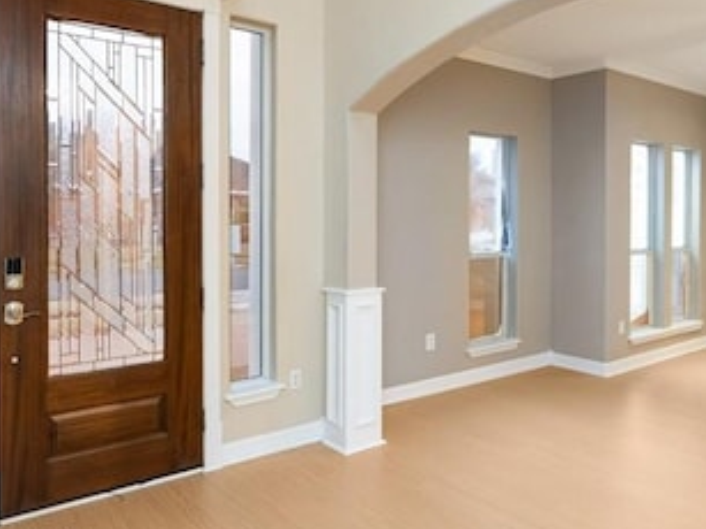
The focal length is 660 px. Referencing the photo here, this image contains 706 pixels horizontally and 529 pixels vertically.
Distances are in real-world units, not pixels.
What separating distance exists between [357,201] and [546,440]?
6.13 feet

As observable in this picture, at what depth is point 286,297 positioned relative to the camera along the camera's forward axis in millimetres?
3899

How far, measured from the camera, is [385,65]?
11.4 ft

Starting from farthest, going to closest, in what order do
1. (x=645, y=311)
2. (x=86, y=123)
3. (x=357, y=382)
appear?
(x=645, y=311) > (x=357, y=382) > (x=86, y=123)

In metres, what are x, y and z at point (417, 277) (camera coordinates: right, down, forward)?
(0.51, 0.09, 4.98)

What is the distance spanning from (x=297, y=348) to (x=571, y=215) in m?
2.99

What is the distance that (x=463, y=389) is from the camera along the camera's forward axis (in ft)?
17.1

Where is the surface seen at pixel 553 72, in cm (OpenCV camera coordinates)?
(182, -174, 565)

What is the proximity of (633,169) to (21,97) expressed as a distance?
4948mm

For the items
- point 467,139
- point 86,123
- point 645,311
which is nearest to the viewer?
point 86,123

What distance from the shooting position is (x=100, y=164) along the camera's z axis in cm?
328

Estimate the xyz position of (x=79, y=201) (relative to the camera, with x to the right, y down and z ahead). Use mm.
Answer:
(-1243, -306, 3250)

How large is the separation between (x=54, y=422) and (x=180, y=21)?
6.59ft

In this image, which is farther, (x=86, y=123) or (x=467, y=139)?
(x=467, y=139)

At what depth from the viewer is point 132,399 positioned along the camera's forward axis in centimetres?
345

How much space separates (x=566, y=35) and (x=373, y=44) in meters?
1.87

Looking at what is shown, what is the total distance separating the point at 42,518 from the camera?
3.20 meters

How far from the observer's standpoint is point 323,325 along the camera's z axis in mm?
4033

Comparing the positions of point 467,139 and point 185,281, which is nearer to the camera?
point 185,281

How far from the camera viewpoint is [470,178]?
5337 mm

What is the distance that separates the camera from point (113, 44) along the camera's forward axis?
10.8ft

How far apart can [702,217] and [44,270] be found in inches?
236
